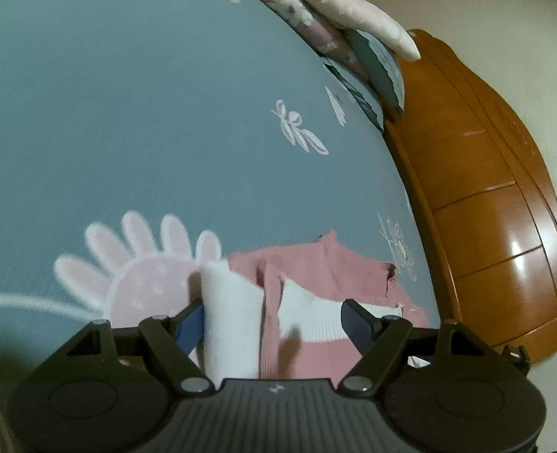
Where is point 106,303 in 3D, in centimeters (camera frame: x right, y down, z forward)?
(-7.5, 3.3, 9.9)

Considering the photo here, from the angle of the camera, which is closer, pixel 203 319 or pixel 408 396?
pixel 408 396

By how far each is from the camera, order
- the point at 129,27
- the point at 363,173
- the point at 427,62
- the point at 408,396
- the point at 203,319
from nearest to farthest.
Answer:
the point at 408,396, the point at 203,319, the point at 129,27, the point at 363,173, the point at 427,62

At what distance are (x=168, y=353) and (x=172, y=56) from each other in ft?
0.762

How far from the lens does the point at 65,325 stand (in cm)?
7.9

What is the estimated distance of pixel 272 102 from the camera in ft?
1.037

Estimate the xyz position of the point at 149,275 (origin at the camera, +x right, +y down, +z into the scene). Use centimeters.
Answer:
(-6.4, 2.4, 12.5)

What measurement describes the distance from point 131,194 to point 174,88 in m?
0.105

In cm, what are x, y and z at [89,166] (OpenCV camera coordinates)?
(-9.5, -3.1, 11.2)

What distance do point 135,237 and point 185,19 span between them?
0.270 m

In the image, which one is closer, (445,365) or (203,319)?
(445,365)

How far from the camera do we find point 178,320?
9.8 cm

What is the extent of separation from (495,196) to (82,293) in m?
1.075

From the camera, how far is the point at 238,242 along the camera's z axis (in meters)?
0.184

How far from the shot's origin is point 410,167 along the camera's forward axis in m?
0.961

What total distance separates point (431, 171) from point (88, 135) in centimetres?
105.6

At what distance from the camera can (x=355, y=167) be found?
1.631 ft

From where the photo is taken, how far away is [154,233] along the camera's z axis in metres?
0.135

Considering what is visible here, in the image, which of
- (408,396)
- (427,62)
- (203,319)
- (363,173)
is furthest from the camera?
(427,62)

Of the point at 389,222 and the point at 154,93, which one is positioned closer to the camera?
the point at 154,93

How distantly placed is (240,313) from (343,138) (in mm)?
461

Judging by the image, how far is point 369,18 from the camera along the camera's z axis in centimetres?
66.7

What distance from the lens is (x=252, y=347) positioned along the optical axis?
0.440ft
